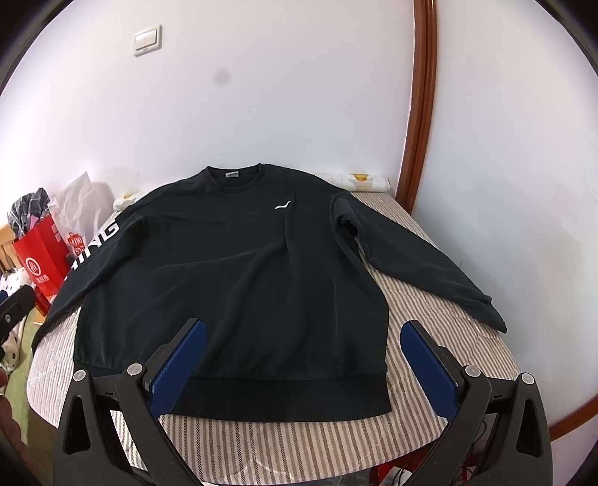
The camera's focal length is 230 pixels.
[request] please estimate depth for the black sweatshirt at [239, 268]
(Unit: m) Leave out the unit.
[reply] 0.365
[request] Which has more distance from the camera: the point at [434, 175] or the striped table at [445, 336]?
[reply] point at [434, 175]
[request] Give the 3D distance separating the striped table at [445, 336] and the black sweatshirt at [239, 268]. (Unit: m) Leave out the unit.
[reply] 0.331
[request] Give me the depth of the point at [321, 178]. (Unit: m) Leave out the unit.
[reply] 0.660
[request] How far from the camera would you say the point at [153, 372] is (m)? Leave out the unit.
[reply] 0.061
[request] How far is the point at [108, 221] beyond the point at [443, 276] as seen from the camera (m)? Leave out the unit.
[reply] 0.167
